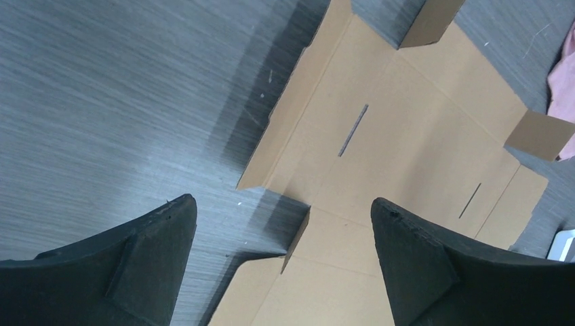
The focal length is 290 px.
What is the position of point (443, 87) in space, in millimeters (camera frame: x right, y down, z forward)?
(178, -89, 333)

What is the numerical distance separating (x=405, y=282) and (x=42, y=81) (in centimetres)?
24.1

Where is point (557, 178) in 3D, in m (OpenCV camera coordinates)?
(0.485, 0.025, 0.519)

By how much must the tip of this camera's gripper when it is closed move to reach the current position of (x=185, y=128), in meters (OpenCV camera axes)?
(-0.080, -0.048, 0.087)

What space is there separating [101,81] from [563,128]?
518 millimetres

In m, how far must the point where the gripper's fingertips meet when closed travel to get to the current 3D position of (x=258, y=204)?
0.14

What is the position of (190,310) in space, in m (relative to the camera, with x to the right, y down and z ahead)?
(-0.098, 0.148, 0.296)

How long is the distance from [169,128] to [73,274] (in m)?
0.18

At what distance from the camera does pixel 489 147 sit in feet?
1.33

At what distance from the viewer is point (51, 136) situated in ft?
0.66

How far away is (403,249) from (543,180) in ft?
1.84

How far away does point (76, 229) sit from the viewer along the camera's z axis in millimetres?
228

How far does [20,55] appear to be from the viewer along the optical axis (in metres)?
0.18

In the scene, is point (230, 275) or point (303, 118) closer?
point (303, 118)

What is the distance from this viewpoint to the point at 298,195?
11.90 inches

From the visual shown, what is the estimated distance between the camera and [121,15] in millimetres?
195

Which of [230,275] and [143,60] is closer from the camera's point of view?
[143,60]

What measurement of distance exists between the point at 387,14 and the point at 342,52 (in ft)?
0.20

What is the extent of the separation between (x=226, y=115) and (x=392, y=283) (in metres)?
0.18

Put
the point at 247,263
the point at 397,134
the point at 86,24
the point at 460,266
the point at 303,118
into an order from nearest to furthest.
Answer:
the point at 460,266 → the point at 86,24 → the point at 303,118 → the point at 247,263 → the point at 397,134

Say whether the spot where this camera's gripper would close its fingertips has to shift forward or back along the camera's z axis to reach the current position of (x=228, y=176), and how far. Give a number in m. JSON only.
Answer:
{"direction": "forward", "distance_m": 0.116}

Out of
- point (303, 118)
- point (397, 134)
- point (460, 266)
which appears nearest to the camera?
point (460, 266)

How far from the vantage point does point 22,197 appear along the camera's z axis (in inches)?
8.15

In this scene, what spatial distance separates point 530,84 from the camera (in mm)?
399

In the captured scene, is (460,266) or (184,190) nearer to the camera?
(460,266)

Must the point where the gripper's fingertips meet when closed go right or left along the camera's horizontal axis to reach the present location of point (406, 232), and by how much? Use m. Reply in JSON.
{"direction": "right", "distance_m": 0.044}

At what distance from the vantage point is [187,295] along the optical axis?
0.29 metres
